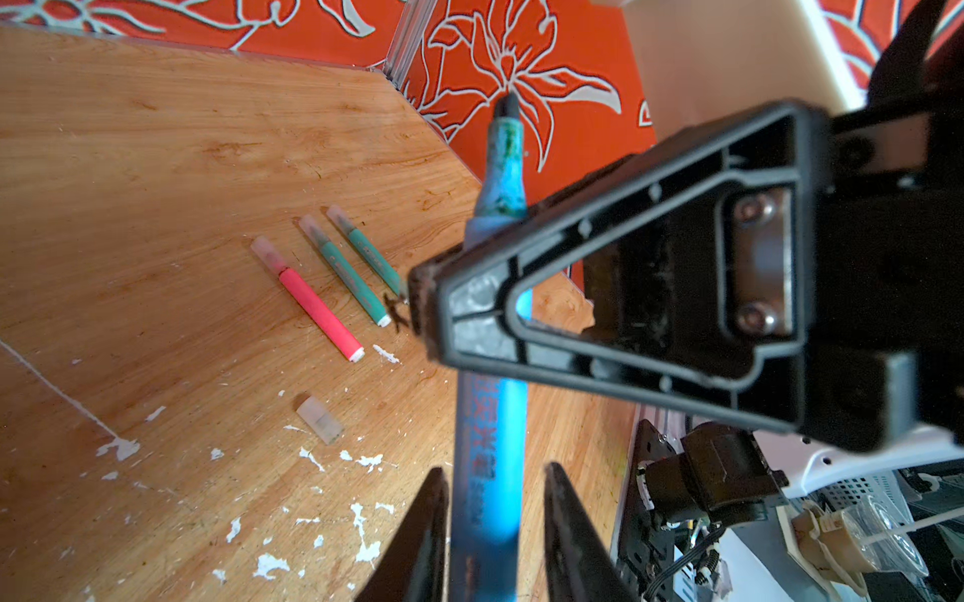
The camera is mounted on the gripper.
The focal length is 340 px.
To grab the red-pink pen located at (x=317, y=312) from the side while staying clear of the blue pen located at (x=490, y=427), approach from its left or right side, camera's view? -> left
If a robot sorting these two by position mixed up its rule and ordered them left-to-right instead of right-to-left, which comes first, the blue pen located at (x=490, y=427) or the red-pink pen located at (x=317, y=312)? -> the red-pink pen
